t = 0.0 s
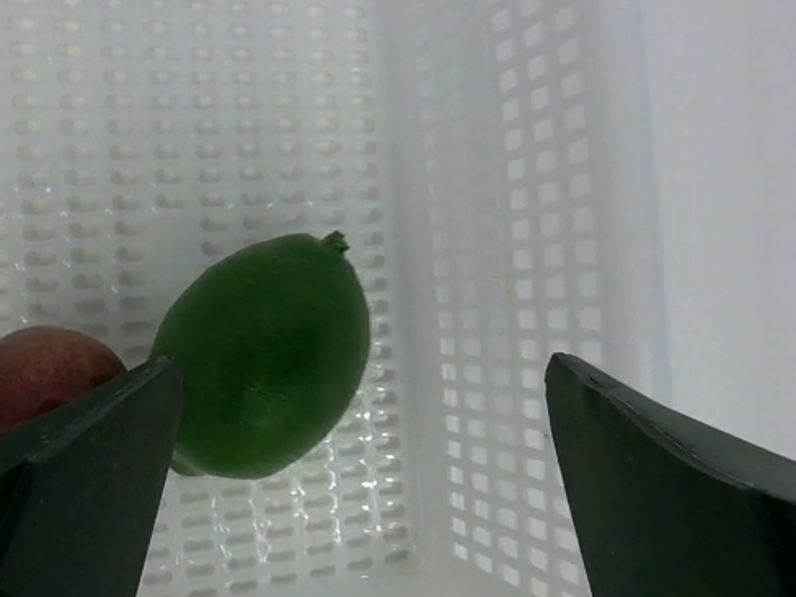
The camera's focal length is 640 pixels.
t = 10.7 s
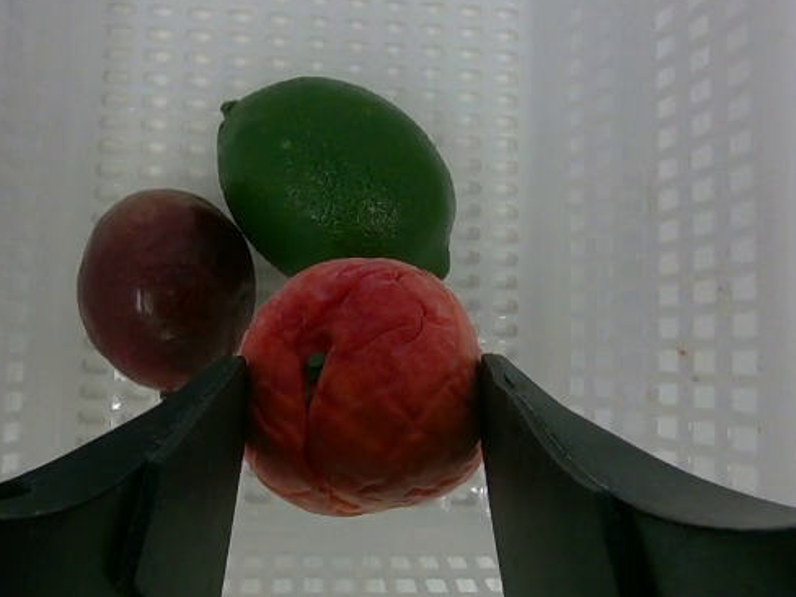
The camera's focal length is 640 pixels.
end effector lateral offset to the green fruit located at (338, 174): 0.7 centimeters to the left
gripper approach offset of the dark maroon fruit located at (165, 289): 4.2 centimeters
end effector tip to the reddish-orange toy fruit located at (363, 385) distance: 2.4 centimeters
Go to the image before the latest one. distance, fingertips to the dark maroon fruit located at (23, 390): 10.2 centimeters
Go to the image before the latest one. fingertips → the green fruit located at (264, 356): 4.1 centimeters
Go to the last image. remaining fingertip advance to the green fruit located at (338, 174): 6.6 centimeters
